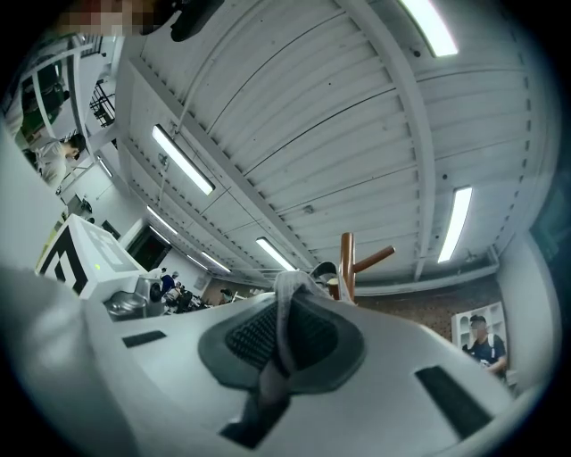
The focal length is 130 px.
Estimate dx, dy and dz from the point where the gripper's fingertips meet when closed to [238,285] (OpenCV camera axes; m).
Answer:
(-1.726, 1.956, 4.326)

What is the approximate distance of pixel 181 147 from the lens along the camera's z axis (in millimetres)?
1491

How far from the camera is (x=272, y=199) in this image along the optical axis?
5.959 feet

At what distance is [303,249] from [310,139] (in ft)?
5.726

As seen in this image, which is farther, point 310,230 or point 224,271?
point 224,271

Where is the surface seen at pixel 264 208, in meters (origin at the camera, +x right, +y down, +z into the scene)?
(-0.318, -0.282, 1.842)

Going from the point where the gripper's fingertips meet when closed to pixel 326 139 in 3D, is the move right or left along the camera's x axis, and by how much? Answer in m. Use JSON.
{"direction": "right", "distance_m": 0.358}

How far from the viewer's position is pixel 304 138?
112.0 cm

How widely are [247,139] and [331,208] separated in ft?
4.137

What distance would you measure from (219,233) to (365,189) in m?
3.098

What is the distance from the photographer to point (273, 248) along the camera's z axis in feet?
6.852

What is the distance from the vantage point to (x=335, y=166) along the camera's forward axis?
1233mm

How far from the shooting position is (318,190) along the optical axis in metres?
1.504

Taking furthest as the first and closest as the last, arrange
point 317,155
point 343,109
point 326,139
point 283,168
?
point 283,168 > point 317,155 > point 326,139 > point 343,109

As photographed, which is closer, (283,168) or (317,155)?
(317,155)

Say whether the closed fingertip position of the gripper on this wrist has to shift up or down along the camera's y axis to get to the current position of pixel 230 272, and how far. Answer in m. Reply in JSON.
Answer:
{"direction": "down", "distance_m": 1.542}

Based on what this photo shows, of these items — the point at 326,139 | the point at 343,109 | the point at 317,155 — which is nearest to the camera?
the point at 343,109

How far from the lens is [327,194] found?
1501 mm

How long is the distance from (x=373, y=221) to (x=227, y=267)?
4297 mm

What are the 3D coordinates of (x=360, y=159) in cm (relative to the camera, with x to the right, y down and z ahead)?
(69.0, -65.3, 109.4)

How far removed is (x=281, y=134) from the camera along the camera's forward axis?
114.1 centimetres

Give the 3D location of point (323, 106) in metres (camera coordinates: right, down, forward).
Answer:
(0.296, -1.005, 0.865)

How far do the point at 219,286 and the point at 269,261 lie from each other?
2.998 m

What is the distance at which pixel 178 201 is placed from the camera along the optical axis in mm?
2429

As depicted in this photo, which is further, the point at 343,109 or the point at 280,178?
the point at 280,178

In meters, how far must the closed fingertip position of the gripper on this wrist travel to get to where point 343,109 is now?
1.337

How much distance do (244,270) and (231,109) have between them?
4.208 metres
